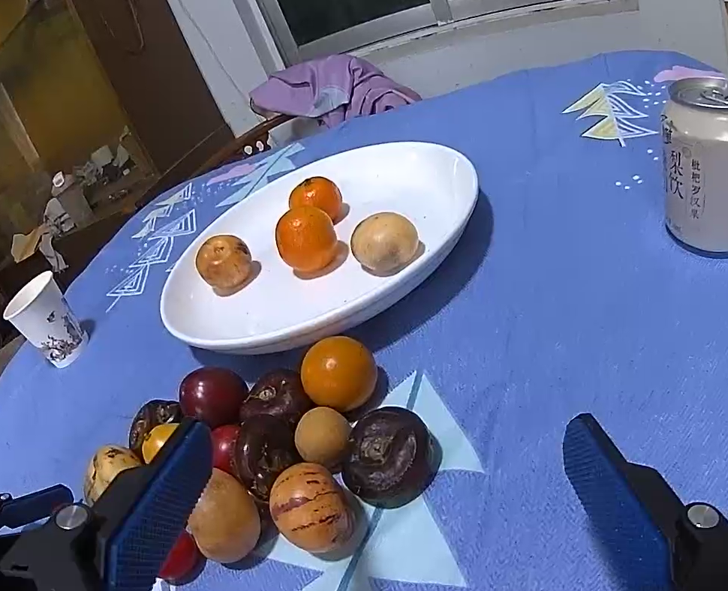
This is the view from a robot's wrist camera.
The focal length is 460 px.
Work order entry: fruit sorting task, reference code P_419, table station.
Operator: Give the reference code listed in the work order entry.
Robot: The reference code is P_419.
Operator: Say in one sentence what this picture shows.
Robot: A gripper reaches over a table with a blue cloth, where a pile of mixed fruit sits in front of a white oval dish holding a few more pieces.
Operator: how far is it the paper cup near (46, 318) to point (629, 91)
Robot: 627 mm
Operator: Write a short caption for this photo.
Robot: Assorted fruit on a blue tablecloth beside a white oval dish, seen from a gripper.
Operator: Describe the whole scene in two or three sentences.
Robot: A table covered with a blue cloth printed with tree-like shapes holds a white oval dish with four round fruits and a pile of orange, red, tan and dark purple-brown produce. A patterned paper cup stands on the left and a pale drink can on the right. Two dark gripper fingers with blue pads are in the foreground, and a purple cloth and a window are visible behind the table.
